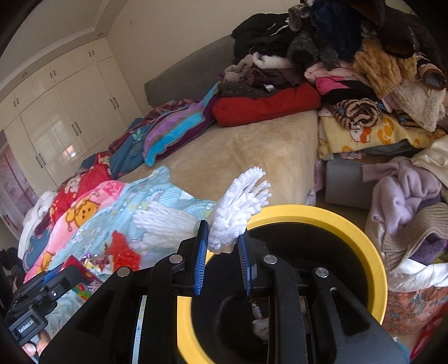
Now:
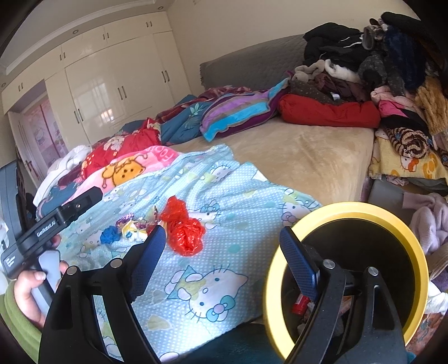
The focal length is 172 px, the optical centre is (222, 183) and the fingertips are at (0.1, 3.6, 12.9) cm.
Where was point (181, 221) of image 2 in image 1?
[119, 253]
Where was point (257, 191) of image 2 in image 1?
[181, 211]
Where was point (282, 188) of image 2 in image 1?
[203, 204]
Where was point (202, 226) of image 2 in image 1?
[136, 255]
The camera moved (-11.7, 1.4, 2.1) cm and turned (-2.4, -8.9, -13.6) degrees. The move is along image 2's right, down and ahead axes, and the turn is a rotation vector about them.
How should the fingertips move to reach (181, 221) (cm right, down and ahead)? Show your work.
Match in image 1: (119, 253)
Lens distortion: too large to triangulate
Estimated depth ≈ 30.7 cm
Right of the camera ≈ -7.6 cm
Down from the camera ≈ 7.1 cm
From the fingertips = (right, down, depth) - fingertips = (-7.6, 7.1, 30.7) - (0.1, 3.6, 12.9) = (-7.7, 3.5, 17.8) cm
Would the fingertips close on that exact spot? no
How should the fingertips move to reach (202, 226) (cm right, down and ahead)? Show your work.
Match in image 1: (136, 255)
Lens distortion: too large to triangulate
Estimated depth ≈ 30.0 cm
Right of the camera ≈ -3.7 cm
Down from the camera ≈ 7.7 cm
From the fingertips = (right, down, depth) - fingertips = (-3.7, 7.7, 30.0) - (0.1, 3.6, 12.9) = (-3.8, 4.1, 17.1) cm
Would the fingertips close on that exact spot? no
